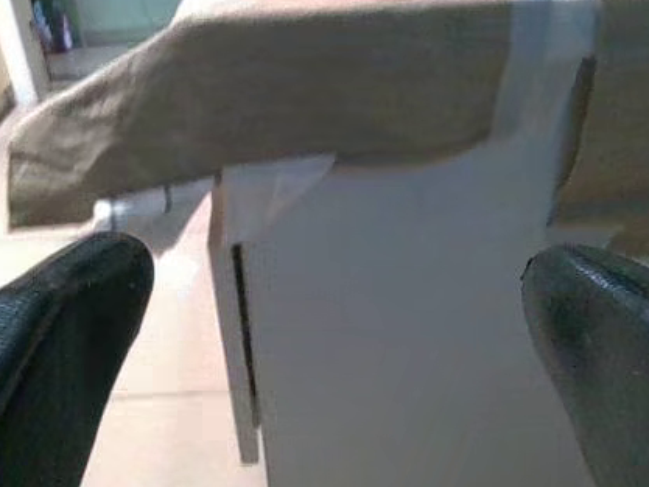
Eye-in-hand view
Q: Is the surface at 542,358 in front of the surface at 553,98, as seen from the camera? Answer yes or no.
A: yes
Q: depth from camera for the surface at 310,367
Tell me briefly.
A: The depth is 0.482 m.
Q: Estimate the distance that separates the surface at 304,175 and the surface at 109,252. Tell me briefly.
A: About 0.266 m.
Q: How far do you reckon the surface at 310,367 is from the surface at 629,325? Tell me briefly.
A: 0.414 m
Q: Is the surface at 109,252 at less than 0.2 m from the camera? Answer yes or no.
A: yes
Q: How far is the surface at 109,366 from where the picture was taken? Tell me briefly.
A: The surface at 109,366 sits about 0.090 m away.
